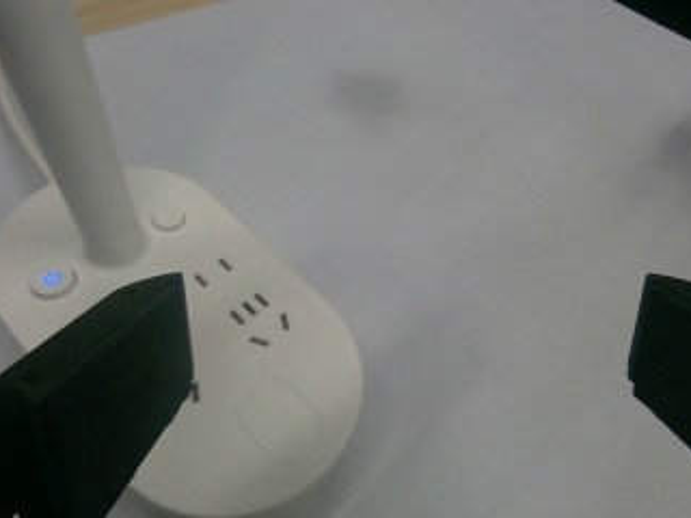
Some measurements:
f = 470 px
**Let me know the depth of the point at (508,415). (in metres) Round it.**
About 0.22 m

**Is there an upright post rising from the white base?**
Yes, a pale post rises from the base.

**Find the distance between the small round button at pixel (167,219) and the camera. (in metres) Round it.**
About 0.21 m

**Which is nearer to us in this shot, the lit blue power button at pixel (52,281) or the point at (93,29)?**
The lit blue power button at pixel (52,281)

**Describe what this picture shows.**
A white device with socket slots, buttons and an upright post sits on a pale surface, with dark gripper fingers at the left and right edges.

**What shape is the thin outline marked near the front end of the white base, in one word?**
Oval

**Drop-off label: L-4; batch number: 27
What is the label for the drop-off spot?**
It is L-4.

